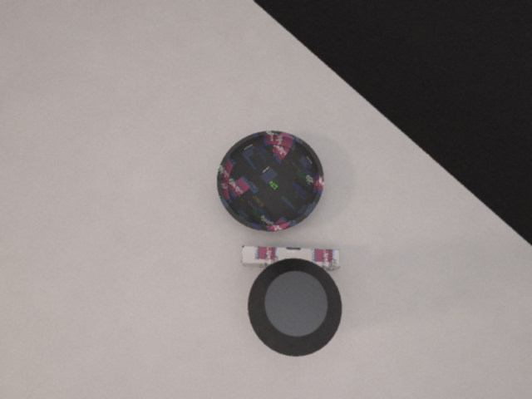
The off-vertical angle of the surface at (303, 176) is 54 deg.
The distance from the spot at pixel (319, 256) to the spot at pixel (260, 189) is 9.9 centimeters.
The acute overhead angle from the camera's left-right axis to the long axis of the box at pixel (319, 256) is 3 deg.
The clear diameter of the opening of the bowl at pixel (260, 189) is 9.9 centimeters.
